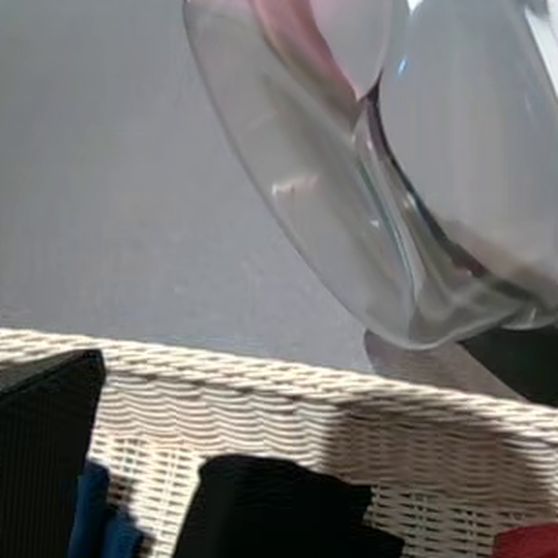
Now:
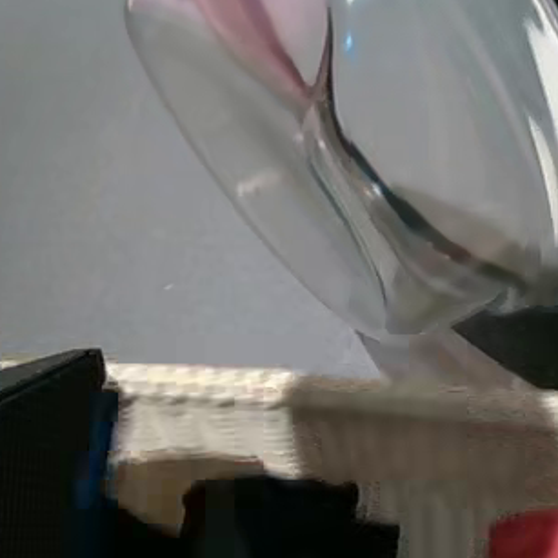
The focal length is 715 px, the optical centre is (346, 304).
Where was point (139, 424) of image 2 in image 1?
[154, 404]
